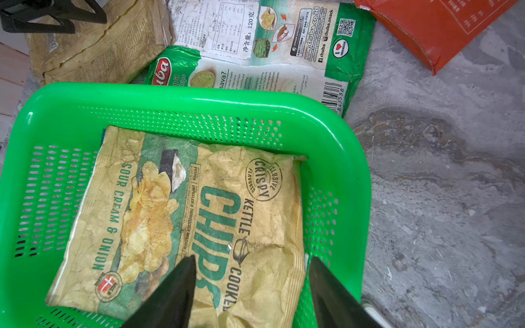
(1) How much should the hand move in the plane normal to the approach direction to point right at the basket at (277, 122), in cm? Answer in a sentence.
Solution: The in-plane displacement from the gripper axis to the basket at (277, 122) amounts to 2.0 centimetres to the right and 4.7 centimetres up.
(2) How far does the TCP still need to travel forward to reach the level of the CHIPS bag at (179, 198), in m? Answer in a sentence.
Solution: The forward distance from the fingertips along the approach axis to the CHIPS bag at (179, 198) is 0.114 metres.
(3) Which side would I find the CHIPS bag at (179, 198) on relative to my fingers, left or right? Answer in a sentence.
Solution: For alignment with the CHIPS bag at (179, 198), the direction of travel is left.
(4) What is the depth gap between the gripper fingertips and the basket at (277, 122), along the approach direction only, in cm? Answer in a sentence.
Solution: Moving straight along its axis, the tool tip reaches the level of the basket at (277, 122) after 8.9 centimetres.
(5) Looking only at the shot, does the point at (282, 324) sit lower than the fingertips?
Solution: Yes.
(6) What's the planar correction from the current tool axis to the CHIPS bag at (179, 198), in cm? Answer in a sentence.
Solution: Aligning the claw with the CHIPS bag at (179, 198) in the gripper frame takes 8.8 centimetres to the left and 4.7 centimetres down.
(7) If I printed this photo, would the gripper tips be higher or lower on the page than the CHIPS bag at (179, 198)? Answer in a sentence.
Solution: In the photo, the gripper tips appear lower than the CHIPS bag at (179, 198).
